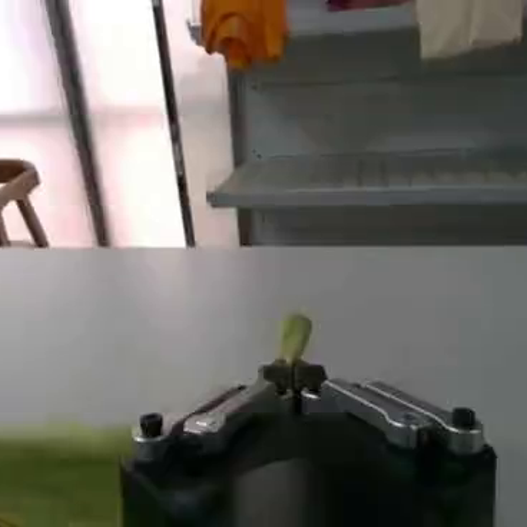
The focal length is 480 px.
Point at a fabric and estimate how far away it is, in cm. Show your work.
Pixel: (464, 26)
Edges: (420, 30), (521, 30)
Size in pixels = 521 - 420 = 101 px
True size ≈ 18.9 cm
Distance from the camera = focal length * true size / size in pixels = 480 * 18.9 / 101 = 89.8 cm
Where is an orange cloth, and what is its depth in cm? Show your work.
Pixel: (244, 25)
Edges: (202, 34), (285, 34)
Size in pixels = 285 - 202 = 83 px
True size ≈ 18.0 cm
Distance from the camera = focal length * true size / size in pixels = 480 * 18.0 / 83 = 104.1 cm
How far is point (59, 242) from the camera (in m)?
2.037
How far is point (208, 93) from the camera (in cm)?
162.1
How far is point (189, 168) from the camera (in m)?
1.734
